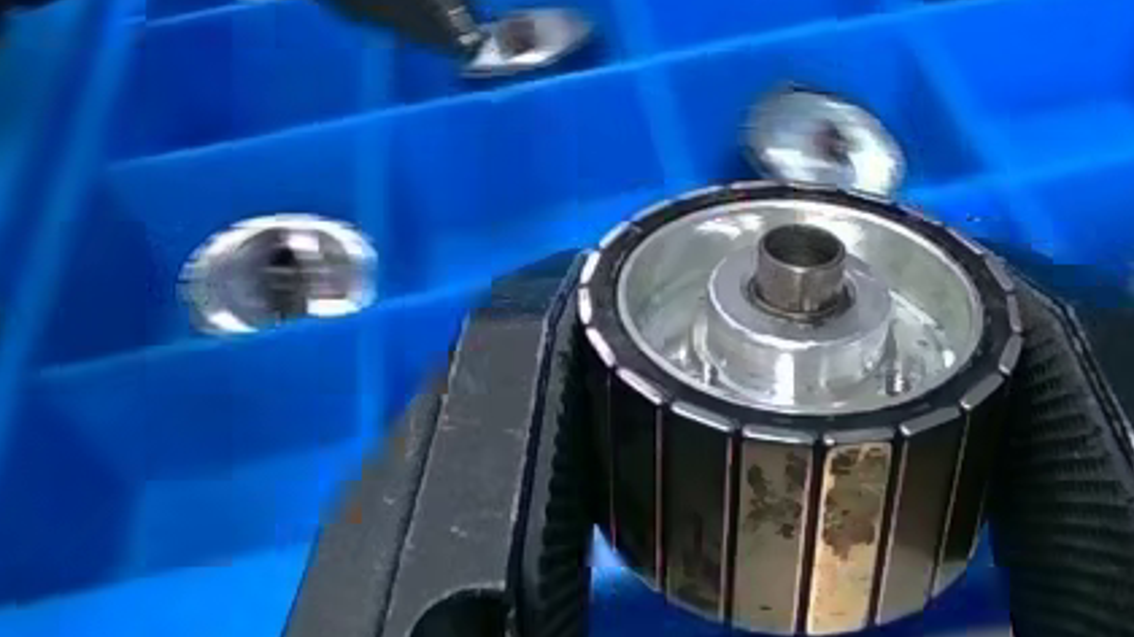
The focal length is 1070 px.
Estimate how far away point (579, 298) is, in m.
0.09
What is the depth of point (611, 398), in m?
0.08
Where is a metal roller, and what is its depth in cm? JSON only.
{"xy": [805, 352], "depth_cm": 7.6}
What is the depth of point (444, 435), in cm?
6.8
